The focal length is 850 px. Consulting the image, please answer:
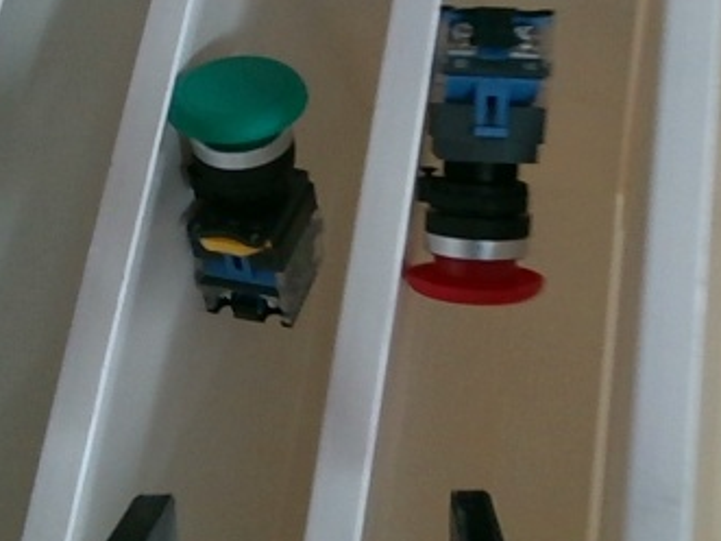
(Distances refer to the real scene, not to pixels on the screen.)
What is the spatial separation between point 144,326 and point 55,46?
0.353 feet

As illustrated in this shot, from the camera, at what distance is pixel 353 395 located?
196 mm

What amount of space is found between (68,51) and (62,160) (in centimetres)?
3.7

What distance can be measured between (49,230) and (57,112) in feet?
0.129

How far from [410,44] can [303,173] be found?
0.201ft

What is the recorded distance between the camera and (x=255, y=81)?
0.229 metres

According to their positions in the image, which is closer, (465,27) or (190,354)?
(465,27)

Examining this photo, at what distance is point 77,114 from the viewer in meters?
0.287

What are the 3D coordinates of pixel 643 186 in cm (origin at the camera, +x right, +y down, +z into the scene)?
(6.6, -2.0, 19.5)

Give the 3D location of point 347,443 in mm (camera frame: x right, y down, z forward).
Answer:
(-3, 39, 193)

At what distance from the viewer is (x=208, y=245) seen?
24.2 cm

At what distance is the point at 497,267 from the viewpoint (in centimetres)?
23.3

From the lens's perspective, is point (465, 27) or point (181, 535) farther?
point (181, 535)

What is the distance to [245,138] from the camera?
0.726 ft

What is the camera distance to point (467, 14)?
8.44 inches

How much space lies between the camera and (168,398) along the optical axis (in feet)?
0.801

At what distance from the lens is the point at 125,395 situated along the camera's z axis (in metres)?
0.221

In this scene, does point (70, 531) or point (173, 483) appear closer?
point (70, 531)

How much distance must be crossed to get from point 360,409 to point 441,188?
66 mm

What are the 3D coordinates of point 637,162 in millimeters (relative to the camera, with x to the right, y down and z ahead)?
(69, -27, 208)

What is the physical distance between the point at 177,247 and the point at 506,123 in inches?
3.83
